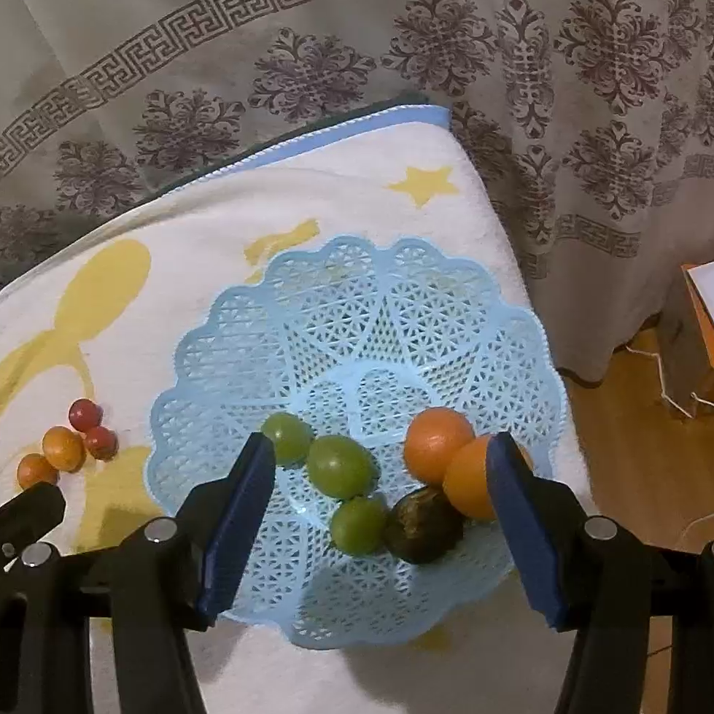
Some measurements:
Input: To get the yellow-and-white cloth seen at [213, 235] out of the picture by the shortest sideways route, do I slide it right or left?
Output: Left
Input: Would the yellow-and-white cloth seen at [213, 235] mostly fit inside a crop of the image's right half?
Output: No
